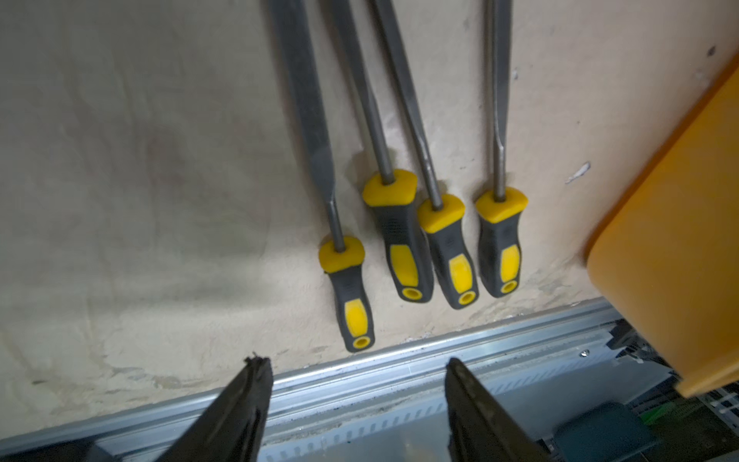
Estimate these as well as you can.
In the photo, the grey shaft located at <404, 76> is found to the right of the gripper.
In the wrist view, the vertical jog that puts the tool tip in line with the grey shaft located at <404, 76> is 9 centimeters up.
